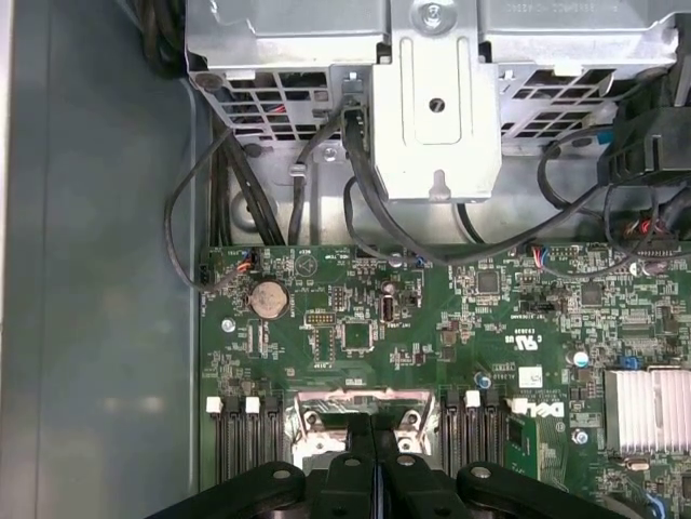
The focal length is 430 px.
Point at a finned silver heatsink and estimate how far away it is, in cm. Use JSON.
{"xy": [647, 409], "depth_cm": 22.6}
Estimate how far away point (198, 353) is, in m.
0.240
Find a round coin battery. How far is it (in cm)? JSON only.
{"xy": [268, 300], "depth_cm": 23.5}
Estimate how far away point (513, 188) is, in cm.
25.7
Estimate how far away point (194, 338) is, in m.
0.236
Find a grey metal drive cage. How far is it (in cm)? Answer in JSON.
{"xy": [437, 97], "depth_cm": 16.3}
